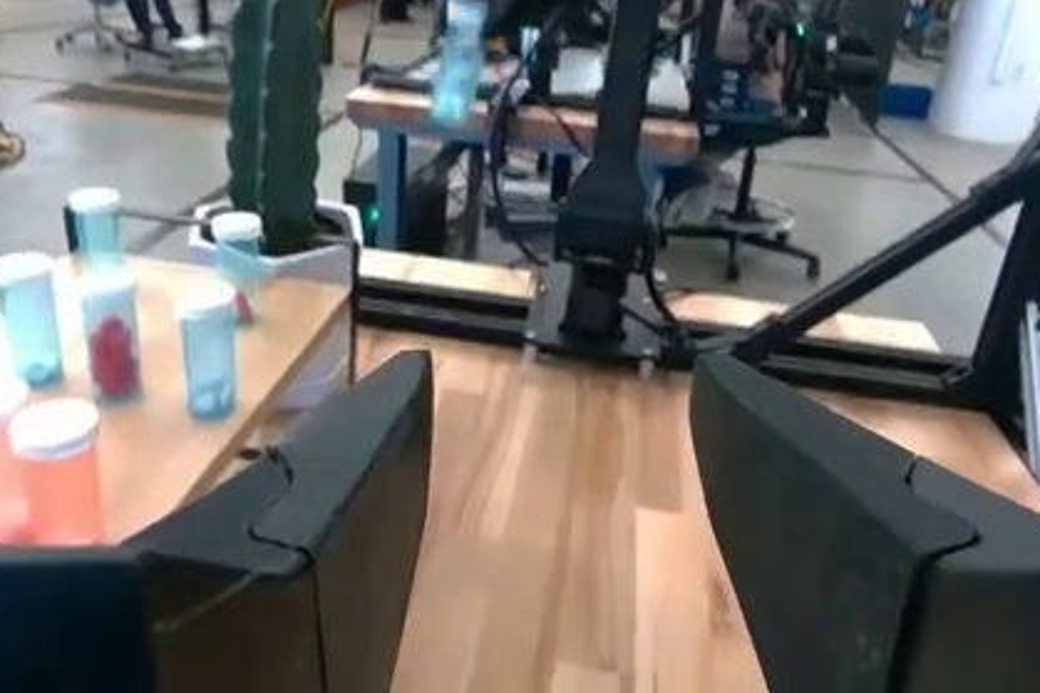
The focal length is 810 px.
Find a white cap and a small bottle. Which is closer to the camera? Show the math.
White cap: pixel (55, 423), depth ≈ 27.0 cm
Small bottle: pixel (110, 321), depth ≈ 37.7 cm
Compare the depths: 27.0 < 37.7
Closer to the camera: white cap
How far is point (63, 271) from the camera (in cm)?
51.6
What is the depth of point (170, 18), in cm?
536.0
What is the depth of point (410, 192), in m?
2.027
